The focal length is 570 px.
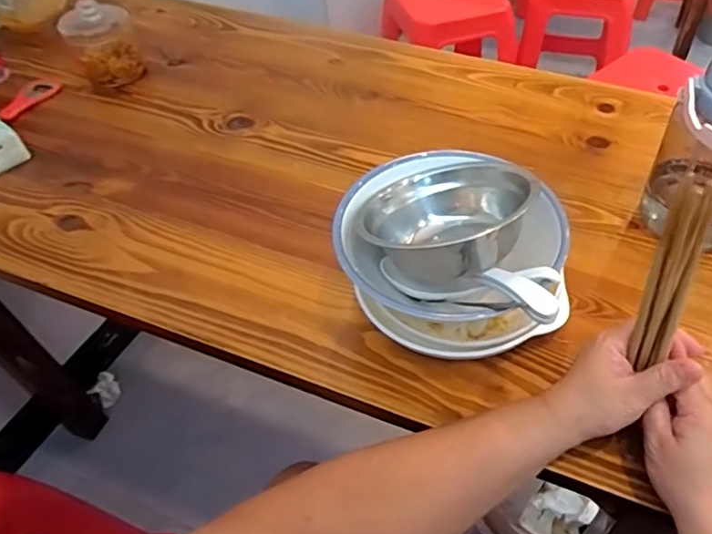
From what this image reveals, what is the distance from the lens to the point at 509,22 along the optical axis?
1560 millimetres

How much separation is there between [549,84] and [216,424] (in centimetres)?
98.4

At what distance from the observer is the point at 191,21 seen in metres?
0.96

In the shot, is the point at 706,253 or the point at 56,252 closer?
the point at 706,253

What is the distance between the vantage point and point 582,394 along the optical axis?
40.4 centimetres

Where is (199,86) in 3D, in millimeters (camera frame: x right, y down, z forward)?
(-222, -264, 870)

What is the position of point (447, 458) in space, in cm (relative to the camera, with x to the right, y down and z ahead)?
(6.5, 13.3, 39.9)

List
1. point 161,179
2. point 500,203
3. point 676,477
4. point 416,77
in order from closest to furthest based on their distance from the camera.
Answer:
point 676,477
point 500,203
point 161,179
point 416,77

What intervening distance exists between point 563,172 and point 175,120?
20.32 inches

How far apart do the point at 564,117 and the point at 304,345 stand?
466 mm

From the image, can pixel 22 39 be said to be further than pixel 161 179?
Yes

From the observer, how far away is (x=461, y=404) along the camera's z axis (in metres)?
0.49

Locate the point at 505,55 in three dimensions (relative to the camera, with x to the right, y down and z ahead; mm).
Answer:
(441, -624, 1618)

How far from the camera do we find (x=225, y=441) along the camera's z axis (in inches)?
52.02

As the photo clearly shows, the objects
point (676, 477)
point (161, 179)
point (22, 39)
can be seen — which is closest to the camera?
point (676, 477)

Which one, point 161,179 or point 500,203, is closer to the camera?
point 500,203

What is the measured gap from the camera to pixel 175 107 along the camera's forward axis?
84.9 centimetres

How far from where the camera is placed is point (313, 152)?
2.401ft

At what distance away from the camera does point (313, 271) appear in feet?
1.97

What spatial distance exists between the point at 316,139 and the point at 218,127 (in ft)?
0.45

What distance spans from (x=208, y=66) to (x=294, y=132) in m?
0.22

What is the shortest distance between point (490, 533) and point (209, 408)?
2.122 ft

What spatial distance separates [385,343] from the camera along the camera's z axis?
529 mm
